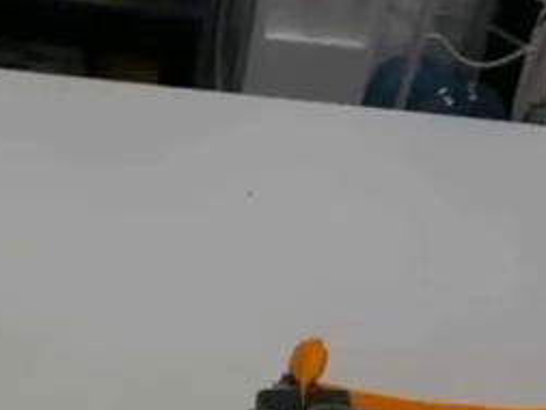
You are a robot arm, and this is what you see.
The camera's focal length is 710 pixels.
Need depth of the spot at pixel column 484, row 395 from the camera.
The spot at pixel column 484, row 395 sits about 28.2 centimeters away.
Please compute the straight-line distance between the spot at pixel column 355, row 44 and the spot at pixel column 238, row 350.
Somewhere around 139.9 centimeters.
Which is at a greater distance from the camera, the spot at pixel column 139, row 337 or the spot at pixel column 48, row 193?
The spot at pixel column 48, row 193.
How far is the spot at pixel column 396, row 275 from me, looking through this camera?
Estimated at 33.8 centimeters.
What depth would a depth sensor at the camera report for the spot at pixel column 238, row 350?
Approximately 27.6 centimeters.
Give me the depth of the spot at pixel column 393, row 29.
185.6 centimeters, roughly.
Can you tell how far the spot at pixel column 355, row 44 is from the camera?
The depth is 159.8 centimeters.
